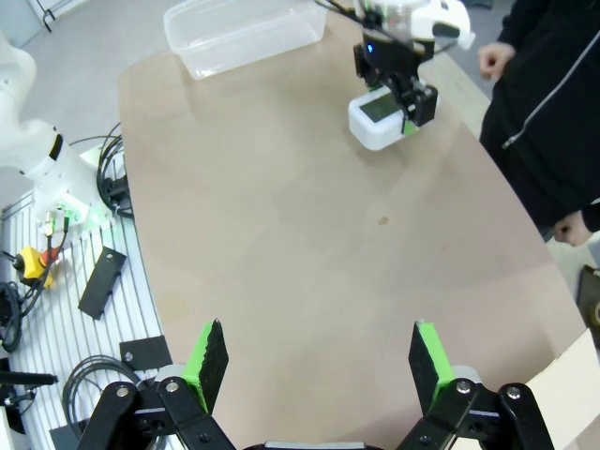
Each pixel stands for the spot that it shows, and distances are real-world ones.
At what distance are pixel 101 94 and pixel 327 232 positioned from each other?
223.8 cm

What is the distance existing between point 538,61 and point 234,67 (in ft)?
1.941

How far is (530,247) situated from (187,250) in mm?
539

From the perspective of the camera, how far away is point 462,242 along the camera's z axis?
47.1 cm

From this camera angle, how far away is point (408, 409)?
0.391 metres

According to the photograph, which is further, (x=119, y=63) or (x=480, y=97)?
(x=119, y=63)

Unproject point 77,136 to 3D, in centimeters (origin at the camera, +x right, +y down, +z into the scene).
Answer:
(-144.0, -62.7, 181.1)

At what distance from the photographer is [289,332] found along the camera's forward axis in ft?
1.447

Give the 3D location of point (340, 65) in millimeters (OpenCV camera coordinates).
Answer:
(81, -336, 622)

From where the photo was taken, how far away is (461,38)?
29.3 cm

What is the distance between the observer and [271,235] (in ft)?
1.624

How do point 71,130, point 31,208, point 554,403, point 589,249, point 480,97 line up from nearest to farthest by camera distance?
point 554,403 → point 31,208 → point 589,249 → point 480,97 → point 71,130

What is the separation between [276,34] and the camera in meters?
0.579

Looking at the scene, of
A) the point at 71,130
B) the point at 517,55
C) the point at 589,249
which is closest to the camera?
the point at 517,55

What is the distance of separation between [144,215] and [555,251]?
1726mm

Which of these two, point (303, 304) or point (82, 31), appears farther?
point (82, 31)

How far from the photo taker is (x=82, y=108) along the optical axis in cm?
191.0

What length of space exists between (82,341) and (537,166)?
974 millimetres

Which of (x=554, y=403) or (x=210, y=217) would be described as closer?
(x=554, y=403)

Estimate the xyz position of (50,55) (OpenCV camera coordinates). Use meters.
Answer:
(-2.394, -1.699, 2.295)

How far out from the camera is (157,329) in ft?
1.957

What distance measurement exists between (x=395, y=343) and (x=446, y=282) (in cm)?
11.4

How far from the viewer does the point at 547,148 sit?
1.577ft
